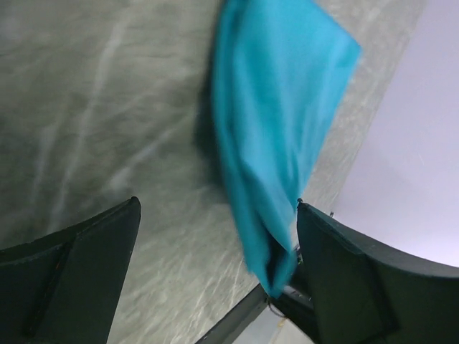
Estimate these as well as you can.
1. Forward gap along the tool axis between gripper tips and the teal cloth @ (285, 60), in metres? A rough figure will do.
Around 0.11 metres forward.
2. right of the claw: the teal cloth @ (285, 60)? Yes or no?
yes
